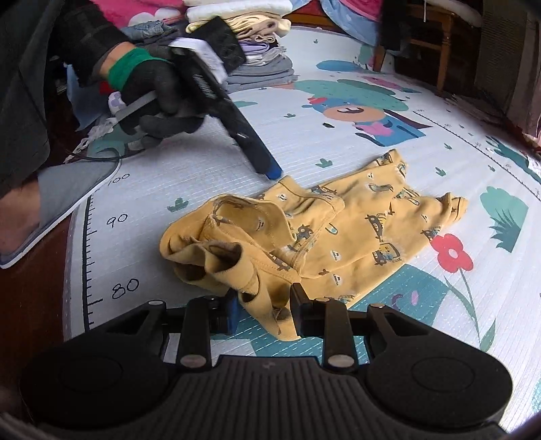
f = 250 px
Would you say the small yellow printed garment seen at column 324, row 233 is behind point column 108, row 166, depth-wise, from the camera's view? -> No.
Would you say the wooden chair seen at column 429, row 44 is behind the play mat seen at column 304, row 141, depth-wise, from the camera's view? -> Yes.
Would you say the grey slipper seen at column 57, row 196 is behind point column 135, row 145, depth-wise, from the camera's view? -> No.
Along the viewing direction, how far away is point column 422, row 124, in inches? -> Around 18.4 inches.
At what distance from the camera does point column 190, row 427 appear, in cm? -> 3.5 centimeters, roughly.
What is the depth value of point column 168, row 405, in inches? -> The depth is 1.6 inches.
